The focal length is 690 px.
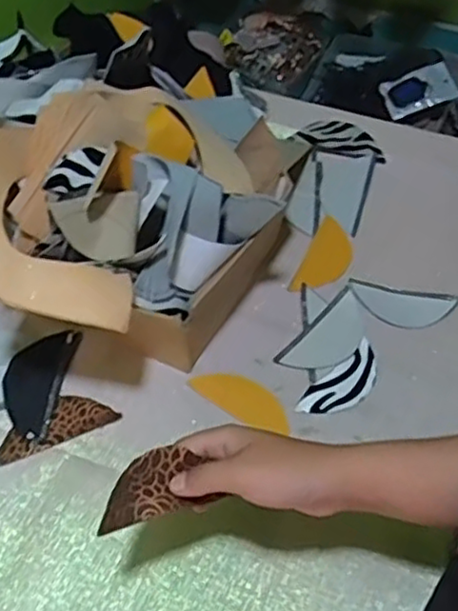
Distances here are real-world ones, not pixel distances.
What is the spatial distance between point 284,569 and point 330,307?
0.25 metres

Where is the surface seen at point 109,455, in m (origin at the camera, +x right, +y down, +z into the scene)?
(-0.104, 0.130, 0.610)

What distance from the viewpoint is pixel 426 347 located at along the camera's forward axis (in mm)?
674

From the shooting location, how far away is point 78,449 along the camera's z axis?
610 millimetres

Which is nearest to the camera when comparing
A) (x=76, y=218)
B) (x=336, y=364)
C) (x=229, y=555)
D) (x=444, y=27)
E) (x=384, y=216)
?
(x=76, y=218)

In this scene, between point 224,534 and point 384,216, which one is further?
point 384,216

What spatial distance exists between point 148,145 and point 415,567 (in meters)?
0.40

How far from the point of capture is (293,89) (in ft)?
3.30

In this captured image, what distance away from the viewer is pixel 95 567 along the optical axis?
558 mm

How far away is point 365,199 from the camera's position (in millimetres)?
766

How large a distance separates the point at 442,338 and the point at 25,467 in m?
0.40

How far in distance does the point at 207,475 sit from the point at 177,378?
0.20 metres

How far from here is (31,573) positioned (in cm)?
55.3

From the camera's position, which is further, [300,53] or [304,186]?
[300,53]

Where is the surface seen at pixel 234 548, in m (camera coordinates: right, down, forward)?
(0.004, 0.193, 0.567)

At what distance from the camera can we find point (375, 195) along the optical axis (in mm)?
767

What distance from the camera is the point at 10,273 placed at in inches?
19.98

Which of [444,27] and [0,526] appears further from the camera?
[444,27]

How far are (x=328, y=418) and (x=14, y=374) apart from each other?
0.29 metres

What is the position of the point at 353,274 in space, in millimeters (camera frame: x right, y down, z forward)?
(129, -33, 719)

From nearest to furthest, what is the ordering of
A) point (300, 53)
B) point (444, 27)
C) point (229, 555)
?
1. point (229, 555)
2. point (300, 53)
3. point (444, 27)

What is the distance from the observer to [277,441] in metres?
0.46

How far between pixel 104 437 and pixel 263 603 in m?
0.19
